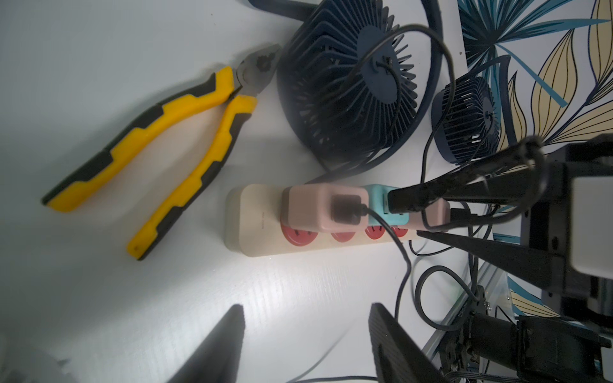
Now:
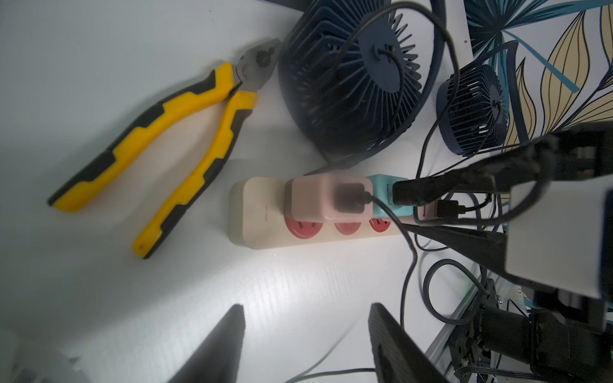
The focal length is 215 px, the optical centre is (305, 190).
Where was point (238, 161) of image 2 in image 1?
[236, 168]
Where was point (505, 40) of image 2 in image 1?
[498, 54]
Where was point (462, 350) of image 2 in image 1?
[451, 355]
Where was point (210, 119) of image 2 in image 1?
[209, 121]
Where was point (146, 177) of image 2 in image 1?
[143, 178]
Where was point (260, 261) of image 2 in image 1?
[255, 265]
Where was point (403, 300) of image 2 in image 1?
[397, 304]
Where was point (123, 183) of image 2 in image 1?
[119, 184]
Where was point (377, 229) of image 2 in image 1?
[372, 237]
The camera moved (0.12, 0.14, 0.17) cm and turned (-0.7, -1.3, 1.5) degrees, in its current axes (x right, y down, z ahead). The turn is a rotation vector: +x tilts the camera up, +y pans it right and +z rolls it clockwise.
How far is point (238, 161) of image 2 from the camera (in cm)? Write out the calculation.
In image 1: (236, 168)
Lens distortion: small
Corrected for the turn = (236, 168) rotated by (0.7, 1.3, -1.5) degrees = (241, 167)
Parallax in y = 167 - 161 = 6 px, too small to triangulate
Depth: about 16.4 cm
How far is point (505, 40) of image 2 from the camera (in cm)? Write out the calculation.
In image 1: (498, 54)
Lens distortion: small, but non-square pixels can throw off triangulation
Depth: about 49.5 cm
